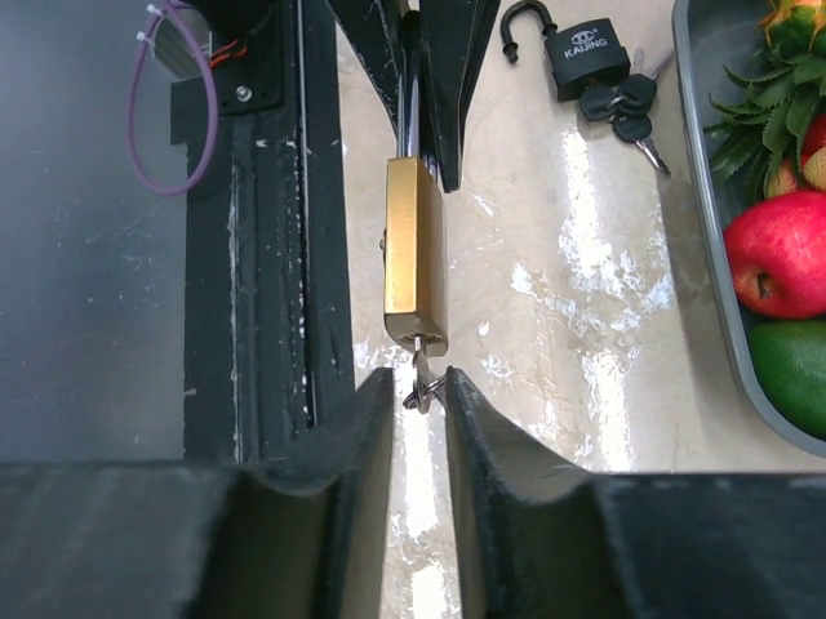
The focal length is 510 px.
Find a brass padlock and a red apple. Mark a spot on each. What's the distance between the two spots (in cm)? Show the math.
Brass padlock: pixel (414, 237), depth ~ 13.6 cm
Red apple: pixel (776, 241), depth ~ 29.2 cm
Offset across the image ~ 20.9 cm
Depth offset = 29.2 - 13.6 = 15.6 cm
Distance = sqrt(offset across the image**2 + depth offset**2) = sqrt(20.9**2 + 15.6**2) = 26.1 cm
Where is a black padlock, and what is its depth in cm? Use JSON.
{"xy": [586, 54], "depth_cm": 38.3}
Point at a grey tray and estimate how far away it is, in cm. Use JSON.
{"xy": [715, 31], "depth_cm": 38.3}
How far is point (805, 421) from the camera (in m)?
0.291
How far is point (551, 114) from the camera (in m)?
0.410
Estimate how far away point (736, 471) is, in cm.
34.2
